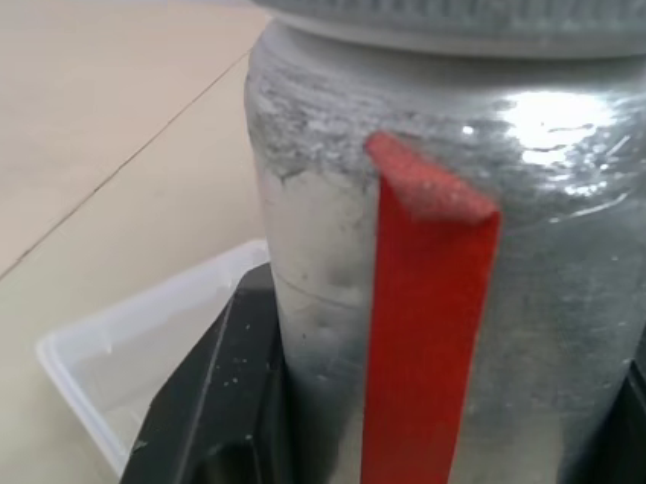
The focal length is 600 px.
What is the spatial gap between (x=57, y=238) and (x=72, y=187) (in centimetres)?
5.0

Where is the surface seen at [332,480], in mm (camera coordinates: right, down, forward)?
(1, 28, 71)

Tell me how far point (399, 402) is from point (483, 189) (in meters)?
0.022

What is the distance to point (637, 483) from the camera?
0.203ft

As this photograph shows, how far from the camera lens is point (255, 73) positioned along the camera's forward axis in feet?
0.203

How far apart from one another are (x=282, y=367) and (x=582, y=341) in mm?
33

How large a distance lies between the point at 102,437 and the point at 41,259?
13.8cm

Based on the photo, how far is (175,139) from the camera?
0.411 metres

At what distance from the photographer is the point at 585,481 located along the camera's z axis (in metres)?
0.071

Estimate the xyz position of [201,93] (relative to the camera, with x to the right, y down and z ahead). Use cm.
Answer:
(-9.3, -11.6, 47.2)

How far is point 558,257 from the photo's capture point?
5.3 cm

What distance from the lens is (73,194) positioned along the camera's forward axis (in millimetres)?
355

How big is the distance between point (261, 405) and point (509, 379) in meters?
0.025

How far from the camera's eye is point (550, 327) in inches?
2.15

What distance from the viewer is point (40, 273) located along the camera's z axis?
0.978 feet

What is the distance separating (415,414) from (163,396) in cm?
2.7

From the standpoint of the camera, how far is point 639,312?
0.059m

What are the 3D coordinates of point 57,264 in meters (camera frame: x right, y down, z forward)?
(-0.131, 0.011, 0.303)
